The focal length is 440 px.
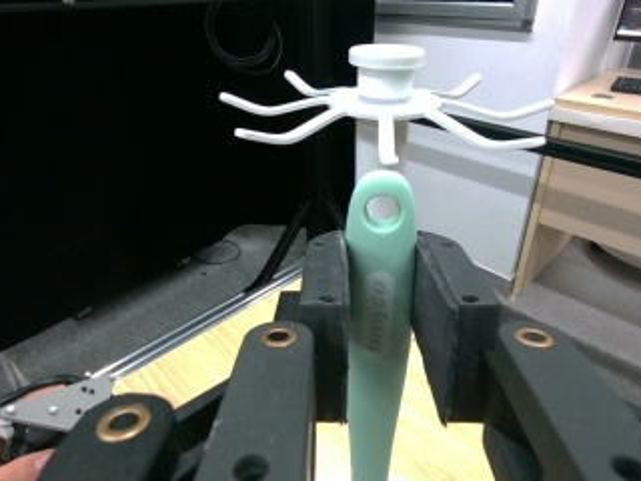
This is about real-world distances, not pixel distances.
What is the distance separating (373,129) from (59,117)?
4.493 ft

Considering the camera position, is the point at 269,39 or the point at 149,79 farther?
the point at 269,39

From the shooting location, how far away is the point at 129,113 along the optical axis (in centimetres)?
138.8

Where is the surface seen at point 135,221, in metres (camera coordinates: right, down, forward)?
(-0.650, -0.067, 1.560)

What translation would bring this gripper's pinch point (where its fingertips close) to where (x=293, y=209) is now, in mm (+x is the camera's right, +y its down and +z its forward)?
(-137, -154, 1938)

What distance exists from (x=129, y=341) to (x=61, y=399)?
1.308 metres

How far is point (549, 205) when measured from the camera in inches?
55.66

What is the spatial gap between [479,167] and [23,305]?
1560mm

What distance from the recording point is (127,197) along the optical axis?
1497mm

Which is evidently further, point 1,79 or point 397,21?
point 397,21

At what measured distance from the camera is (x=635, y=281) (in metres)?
1.682

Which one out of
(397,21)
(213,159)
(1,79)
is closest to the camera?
(1,79)

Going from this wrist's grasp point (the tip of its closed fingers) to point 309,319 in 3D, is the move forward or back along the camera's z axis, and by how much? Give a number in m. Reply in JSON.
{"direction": "back", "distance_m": 0.036}

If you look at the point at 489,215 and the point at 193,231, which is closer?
the point at 489,215

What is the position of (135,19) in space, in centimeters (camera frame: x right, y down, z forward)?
(-54.1, -64.9, 129.4)

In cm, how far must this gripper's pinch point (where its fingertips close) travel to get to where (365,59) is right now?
6.9

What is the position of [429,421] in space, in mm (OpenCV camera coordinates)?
(130, 215, 509)

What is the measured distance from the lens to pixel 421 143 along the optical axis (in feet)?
5.395

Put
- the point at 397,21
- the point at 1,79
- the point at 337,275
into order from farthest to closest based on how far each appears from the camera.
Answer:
1. the point at 397,21
2. the point at 1,79
3. the point at 337,275

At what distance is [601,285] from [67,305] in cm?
198.3

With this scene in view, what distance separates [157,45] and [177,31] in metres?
0.083

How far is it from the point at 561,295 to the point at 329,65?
1.211 metres

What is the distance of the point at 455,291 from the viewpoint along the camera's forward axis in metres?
0.077

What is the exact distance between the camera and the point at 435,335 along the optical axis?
0.085 m

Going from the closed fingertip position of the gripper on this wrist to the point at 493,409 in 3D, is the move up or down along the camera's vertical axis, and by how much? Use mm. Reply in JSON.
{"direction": "down", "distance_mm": 20}

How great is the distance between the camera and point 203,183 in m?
1.710

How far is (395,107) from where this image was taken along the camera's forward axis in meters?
0.139
